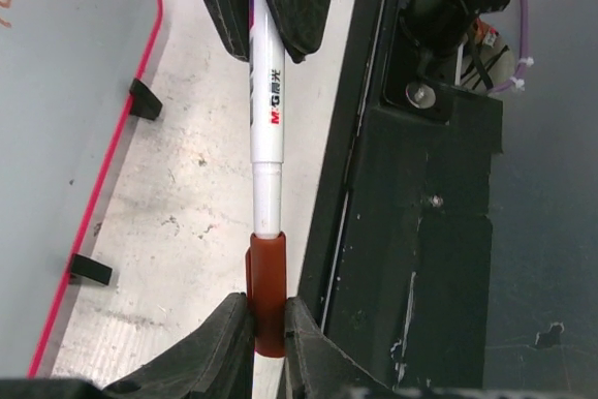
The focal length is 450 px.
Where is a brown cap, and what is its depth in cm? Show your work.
Position in the image: (264, 257)
Edges: (247, 296), (285, 295)
Size in pixels = sqrt((285 - 247)^2 + (296 - 295)^2) = 38 px
Real size: about 1.2 cm
Distance = focal length * real size / size in pixels = 450 * 1.2 / 38 = 14.2 cm
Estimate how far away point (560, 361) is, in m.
0.38
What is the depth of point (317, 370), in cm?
8.4
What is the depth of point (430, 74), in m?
0.43
